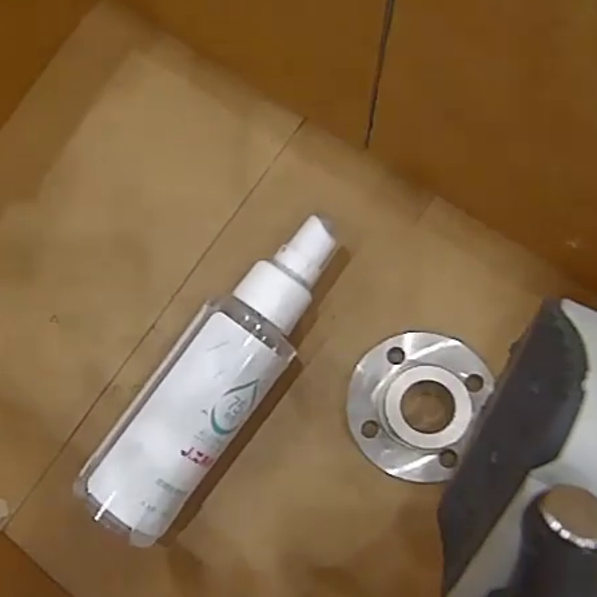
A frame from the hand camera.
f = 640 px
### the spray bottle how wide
4.0 centimetres

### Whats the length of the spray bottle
13.6 centimetres

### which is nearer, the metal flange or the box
the box

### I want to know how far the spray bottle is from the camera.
23.0 centimetres

